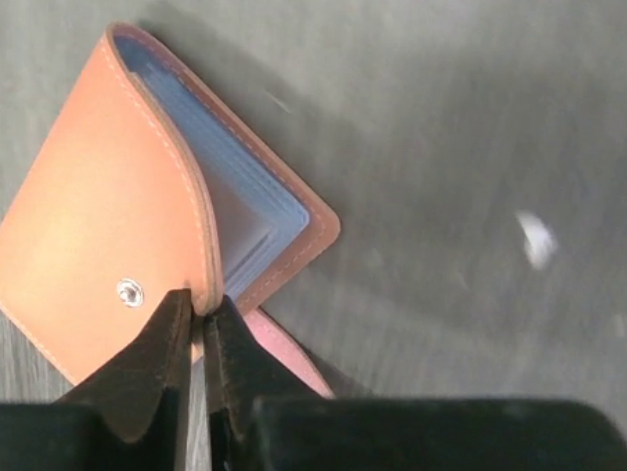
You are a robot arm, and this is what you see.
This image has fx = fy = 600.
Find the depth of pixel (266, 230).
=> Pixel (266, 230) sits about 14.5 centimetres away.
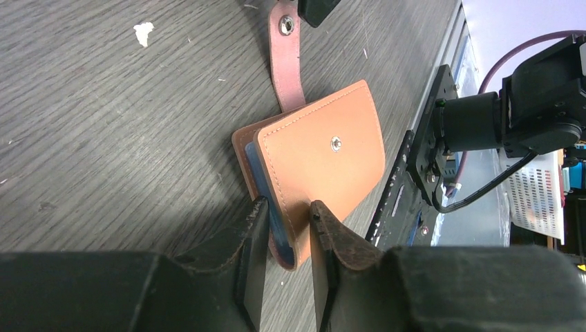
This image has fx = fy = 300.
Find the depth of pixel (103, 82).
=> Pixel (103, 82) sits about 10.5 centimetres away.
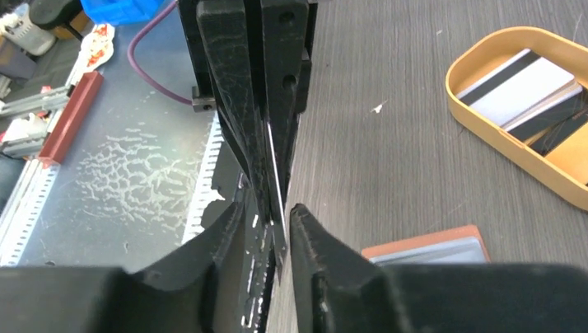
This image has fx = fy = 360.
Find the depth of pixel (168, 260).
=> Pixel (168, 260) sits about 8.4 centimetres away.
